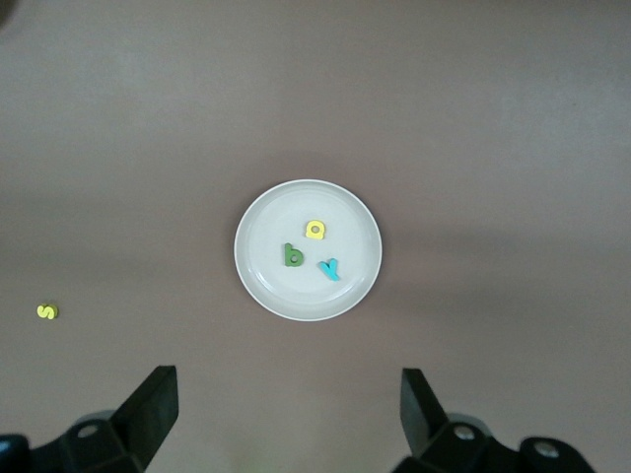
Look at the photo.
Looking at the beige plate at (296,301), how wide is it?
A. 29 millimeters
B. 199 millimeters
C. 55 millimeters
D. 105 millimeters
B
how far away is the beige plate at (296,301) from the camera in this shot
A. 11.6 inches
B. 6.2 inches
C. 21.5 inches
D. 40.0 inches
C
